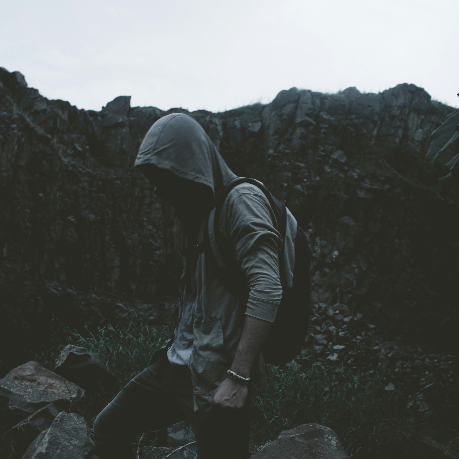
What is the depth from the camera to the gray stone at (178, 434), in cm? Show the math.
Opposite edges: (166, 434), (194, 434)
True size across the line of sight: about 19.5 cm
Apparent size = 194 - 166 = 28 px
Focal length: about 480 px
Distance from the camera = focal length * true size / apparent size = 480 * 19.5 / 28 = 334.3 cm
